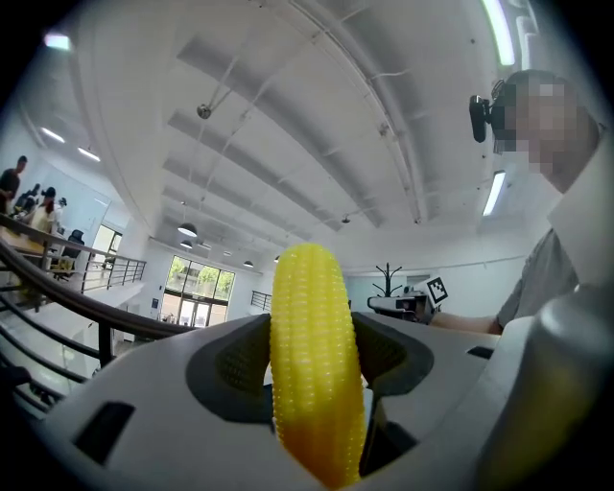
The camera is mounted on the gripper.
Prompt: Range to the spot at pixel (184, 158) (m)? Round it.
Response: 2.6 metres

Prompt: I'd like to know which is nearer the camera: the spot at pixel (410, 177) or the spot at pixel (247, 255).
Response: the spot at pixel (410, 177)

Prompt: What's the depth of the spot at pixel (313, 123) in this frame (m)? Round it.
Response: 1.9 metres

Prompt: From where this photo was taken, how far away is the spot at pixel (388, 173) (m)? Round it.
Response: 2.5 metres

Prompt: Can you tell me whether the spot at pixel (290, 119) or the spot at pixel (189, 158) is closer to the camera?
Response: the spot at pixel (290, 119)

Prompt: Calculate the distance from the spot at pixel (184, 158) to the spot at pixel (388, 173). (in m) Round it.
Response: 4.7 metres

